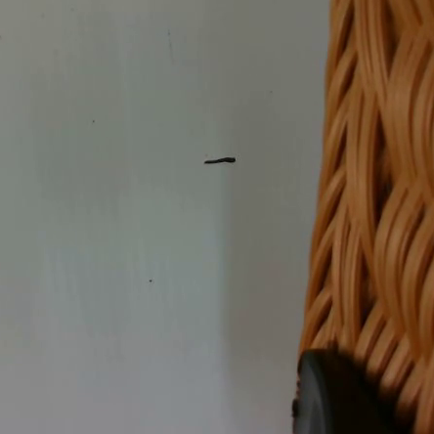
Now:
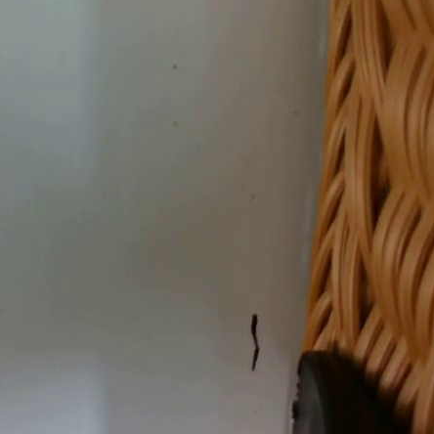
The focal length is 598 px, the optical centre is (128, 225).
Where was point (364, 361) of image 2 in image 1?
on the gripper
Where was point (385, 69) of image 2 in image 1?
moved
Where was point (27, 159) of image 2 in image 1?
out of view
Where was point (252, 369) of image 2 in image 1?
out of view
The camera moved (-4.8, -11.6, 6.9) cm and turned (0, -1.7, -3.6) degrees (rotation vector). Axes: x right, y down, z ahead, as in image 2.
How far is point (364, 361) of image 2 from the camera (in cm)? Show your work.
In image 1: it moves with the camera, so can't triangulate
Estimated depth ~ 10.1 cm
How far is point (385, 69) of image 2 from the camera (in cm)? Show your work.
In image 1: it moved, so can't triangulate
Estimated depth ~ 9.4 cm
